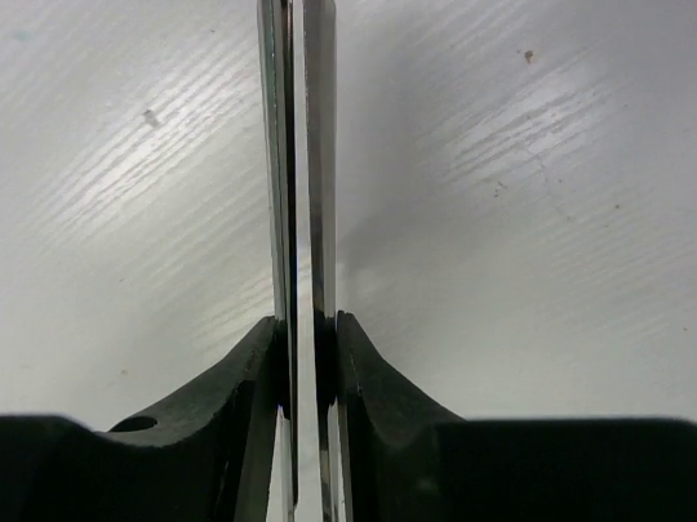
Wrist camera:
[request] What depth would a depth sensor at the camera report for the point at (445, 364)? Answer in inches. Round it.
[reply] 8
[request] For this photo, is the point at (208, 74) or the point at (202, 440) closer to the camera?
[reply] point at (202, 440)
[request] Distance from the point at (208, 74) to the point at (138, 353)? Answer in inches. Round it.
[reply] 4
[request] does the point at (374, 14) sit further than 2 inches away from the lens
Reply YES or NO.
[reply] YES
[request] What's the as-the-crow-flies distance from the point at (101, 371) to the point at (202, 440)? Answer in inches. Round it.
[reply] 6
